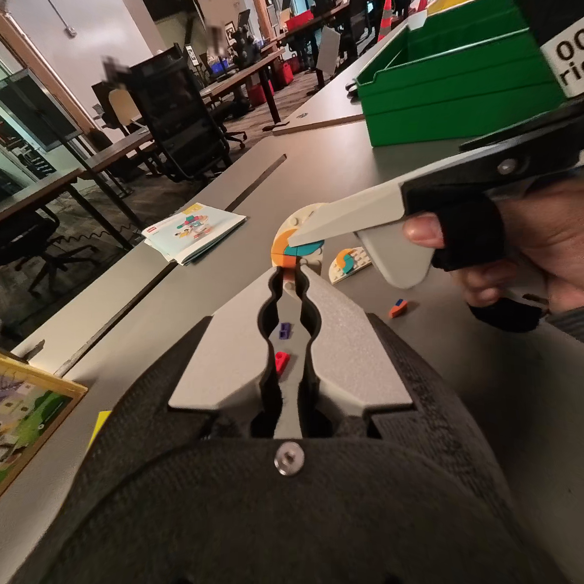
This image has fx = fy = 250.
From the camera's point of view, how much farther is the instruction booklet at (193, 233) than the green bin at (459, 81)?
around 11 centimeters

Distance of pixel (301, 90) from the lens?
around 435 centimeters

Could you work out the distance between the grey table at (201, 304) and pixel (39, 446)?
around 20 centimeters

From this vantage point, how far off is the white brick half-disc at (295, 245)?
around 14 centimeters

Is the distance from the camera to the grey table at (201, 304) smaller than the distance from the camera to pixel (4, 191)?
yep

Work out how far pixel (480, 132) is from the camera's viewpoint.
around 32 centimeters

